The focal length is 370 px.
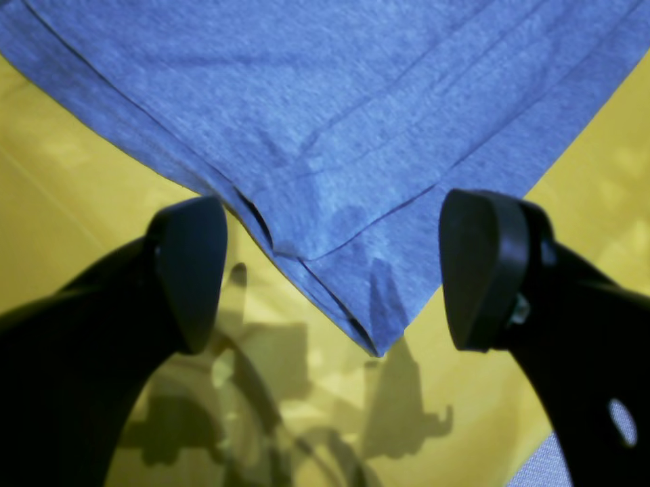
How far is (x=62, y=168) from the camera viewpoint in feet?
0.69

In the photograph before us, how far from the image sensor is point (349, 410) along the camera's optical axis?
0.20m

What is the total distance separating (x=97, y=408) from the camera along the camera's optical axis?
6.6cm

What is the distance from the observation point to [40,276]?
0.20 metres

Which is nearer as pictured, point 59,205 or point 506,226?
point 506,226

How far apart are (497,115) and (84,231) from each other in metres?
0.25

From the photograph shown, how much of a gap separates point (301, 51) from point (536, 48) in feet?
0.51

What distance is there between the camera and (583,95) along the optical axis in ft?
0.78

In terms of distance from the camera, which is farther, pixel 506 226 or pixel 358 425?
pixel 358 425

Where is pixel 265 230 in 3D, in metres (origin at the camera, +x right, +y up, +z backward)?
(-0.033, 0.007, -0.209)

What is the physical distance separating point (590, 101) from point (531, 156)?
0.199ft

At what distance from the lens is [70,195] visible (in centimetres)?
20.8

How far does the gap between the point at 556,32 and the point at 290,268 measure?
23.8cm

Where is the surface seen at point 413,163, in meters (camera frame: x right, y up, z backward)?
(0.053, 0.048, -0.220)

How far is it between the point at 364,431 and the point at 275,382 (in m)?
0.06

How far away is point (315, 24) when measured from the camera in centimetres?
22.4

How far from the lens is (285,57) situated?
0.724 feet

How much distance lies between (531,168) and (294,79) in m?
0.16

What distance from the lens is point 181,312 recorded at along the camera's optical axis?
0.08 meters

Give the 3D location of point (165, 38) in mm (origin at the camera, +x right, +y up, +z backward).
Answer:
(-91, 118, -216)
